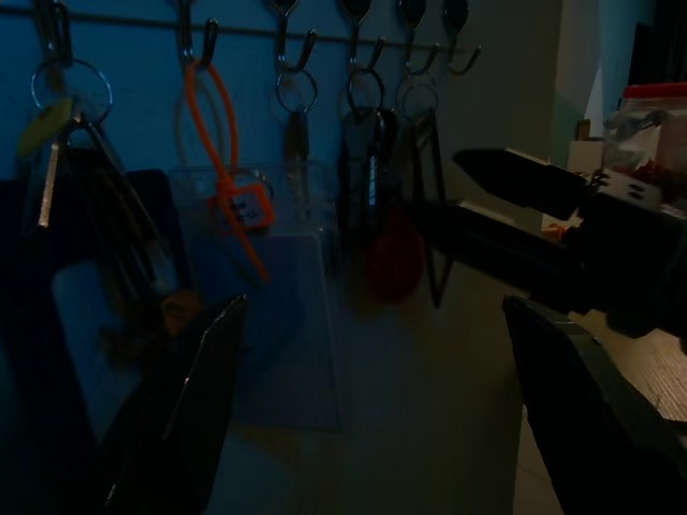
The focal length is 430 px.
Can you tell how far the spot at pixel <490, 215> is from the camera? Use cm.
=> 19.4 cm.
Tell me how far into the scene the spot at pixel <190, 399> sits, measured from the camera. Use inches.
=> 2.8 in.
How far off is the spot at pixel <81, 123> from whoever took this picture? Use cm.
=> 8.8 cm.
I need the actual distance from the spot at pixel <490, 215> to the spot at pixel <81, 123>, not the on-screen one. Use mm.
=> 161 mm.
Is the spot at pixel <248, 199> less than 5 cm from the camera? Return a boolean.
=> False
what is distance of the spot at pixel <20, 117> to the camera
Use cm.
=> 9.2 cm.
